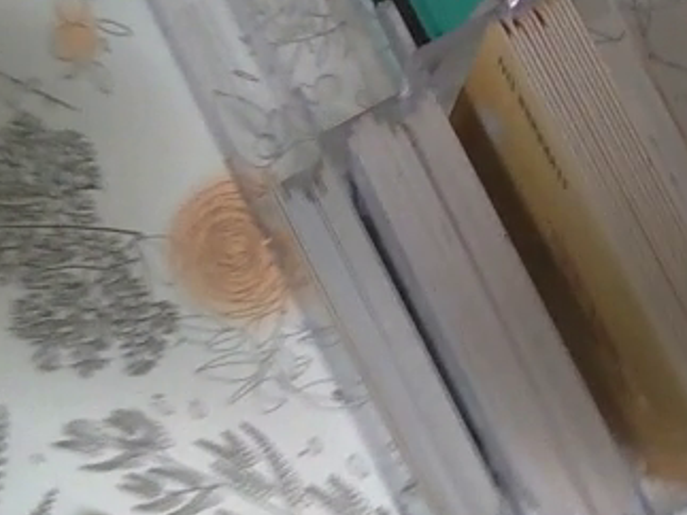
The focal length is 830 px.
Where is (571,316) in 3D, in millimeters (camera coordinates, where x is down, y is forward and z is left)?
(11, 155, -44)

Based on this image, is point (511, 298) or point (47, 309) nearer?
point (511, 298)

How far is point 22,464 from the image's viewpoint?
24.6cm

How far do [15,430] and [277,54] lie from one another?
13.1 centimetres

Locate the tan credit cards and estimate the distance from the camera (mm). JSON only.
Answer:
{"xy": [596, 207], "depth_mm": 128}

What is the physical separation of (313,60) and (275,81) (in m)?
0.012

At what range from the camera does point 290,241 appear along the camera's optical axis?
0.237 metres

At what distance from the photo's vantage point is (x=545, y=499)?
14.7 cm

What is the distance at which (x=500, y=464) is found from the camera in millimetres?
168

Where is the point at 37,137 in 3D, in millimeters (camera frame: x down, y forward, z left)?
(-34, 251, 88)

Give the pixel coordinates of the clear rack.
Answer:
(405, 335)

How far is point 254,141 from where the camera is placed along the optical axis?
241mm

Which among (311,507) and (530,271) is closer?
(530,271)

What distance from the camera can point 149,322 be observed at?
24.2 centimetres

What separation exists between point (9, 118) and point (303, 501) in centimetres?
13.9

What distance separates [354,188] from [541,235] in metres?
0.044

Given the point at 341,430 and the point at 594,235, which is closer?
the point at 594,235

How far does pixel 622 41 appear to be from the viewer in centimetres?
22.4

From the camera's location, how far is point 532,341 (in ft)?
0.488
